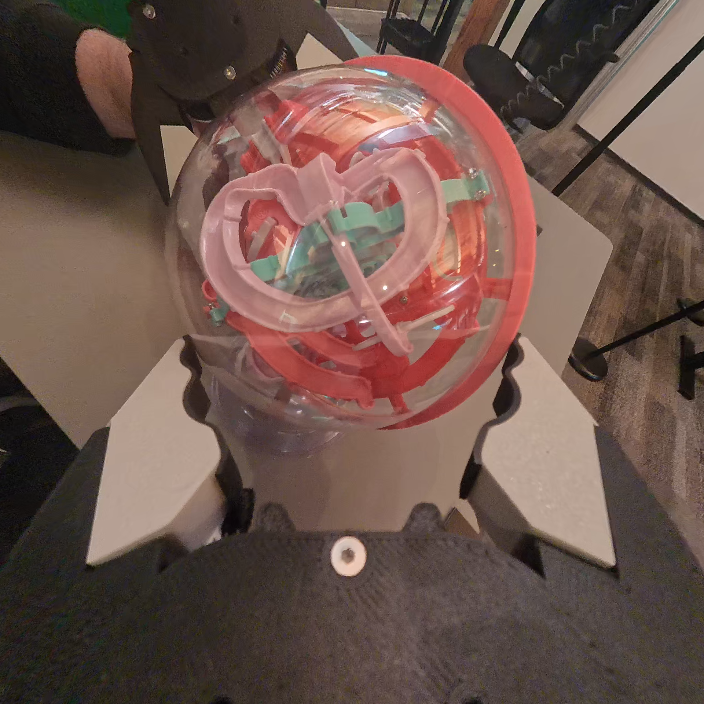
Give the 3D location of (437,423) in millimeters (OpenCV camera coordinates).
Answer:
(73, 61, 253)

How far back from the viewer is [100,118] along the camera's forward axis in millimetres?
228

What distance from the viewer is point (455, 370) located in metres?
0.115

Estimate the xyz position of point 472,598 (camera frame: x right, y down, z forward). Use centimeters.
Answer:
(1.8, 3.7, 4.5)

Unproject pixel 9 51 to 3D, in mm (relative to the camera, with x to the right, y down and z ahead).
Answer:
(-233, -204, 201)

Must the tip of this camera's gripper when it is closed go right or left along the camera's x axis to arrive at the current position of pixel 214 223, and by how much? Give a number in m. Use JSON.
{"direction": "left", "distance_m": 0.048}

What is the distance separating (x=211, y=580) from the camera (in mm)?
46

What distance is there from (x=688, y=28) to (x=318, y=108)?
4.687 m

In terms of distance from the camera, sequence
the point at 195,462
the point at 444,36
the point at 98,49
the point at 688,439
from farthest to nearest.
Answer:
1. the point at 444,36
2. the point at 688,439
3. the point at 98,49
4. the point at 195,462

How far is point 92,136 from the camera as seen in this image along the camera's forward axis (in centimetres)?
24.2

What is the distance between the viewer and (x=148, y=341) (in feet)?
0.688

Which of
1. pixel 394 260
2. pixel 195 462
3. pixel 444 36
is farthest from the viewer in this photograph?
pixel 444 36

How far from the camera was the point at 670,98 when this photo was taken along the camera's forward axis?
2838mm

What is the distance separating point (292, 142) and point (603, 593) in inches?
5.72

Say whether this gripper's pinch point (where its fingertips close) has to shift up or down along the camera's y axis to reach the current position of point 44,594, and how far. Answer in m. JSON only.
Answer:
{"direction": "down", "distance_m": 0.054}

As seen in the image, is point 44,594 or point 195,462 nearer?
point 44,594

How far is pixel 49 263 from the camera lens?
21.3cm

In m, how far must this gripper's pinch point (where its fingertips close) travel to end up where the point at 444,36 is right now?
2.279

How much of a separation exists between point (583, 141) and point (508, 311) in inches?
184.43

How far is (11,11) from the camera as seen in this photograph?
0.197 meters

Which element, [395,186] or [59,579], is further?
[395,186]

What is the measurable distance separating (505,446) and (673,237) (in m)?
4.187

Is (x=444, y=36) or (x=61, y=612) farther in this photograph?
(x=444, y=36)

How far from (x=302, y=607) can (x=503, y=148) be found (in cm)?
14.2

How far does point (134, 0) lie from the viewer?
143mm

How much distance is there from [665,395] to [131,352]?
7.601 ft

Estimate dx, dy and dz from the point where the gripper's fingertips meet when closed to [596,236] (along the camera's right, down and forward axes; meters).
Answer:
(0.445, -0.196, 0.386)
